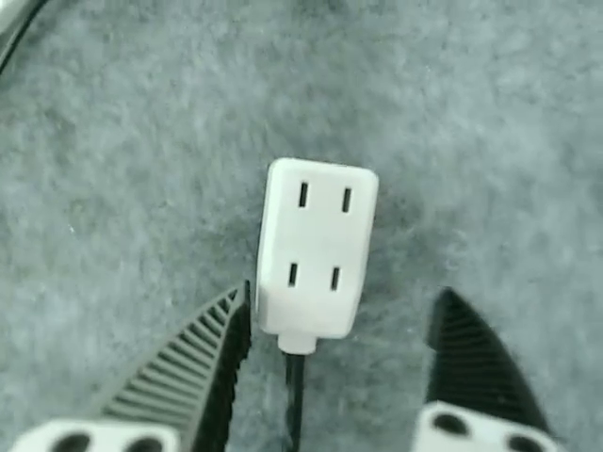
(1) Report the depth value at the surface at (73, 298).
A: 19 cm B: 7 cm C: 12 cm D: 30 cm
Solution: C
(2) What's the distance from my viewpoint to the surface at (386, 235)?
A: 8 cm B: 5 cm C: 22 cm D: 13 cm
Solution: D
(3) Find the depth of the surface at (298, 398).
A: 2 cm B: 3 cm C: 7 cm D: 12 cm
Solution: D
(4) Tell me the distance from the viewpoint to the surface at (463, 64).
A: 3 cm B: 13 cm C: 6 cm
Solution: B
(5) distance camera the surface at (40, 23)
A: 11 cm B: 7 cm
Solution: A
